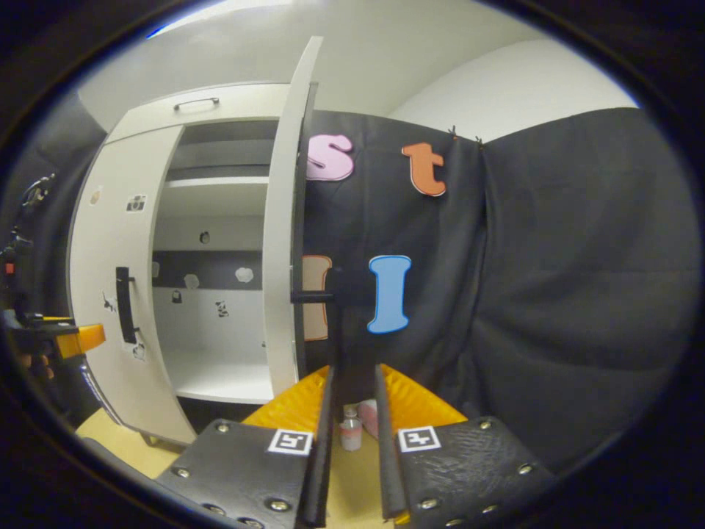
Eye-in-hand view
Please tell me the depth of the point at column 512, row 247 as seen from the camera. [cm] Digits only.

63.1

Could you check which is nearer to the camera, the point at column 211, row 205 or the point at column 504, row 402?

point at column 211, row 205

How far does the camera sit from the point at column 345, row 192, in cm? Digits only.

63.9

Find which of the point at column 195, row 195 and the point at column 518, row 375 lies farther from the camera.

point at column 518, row 375

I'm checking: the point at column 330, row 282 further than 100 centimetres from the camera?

nope

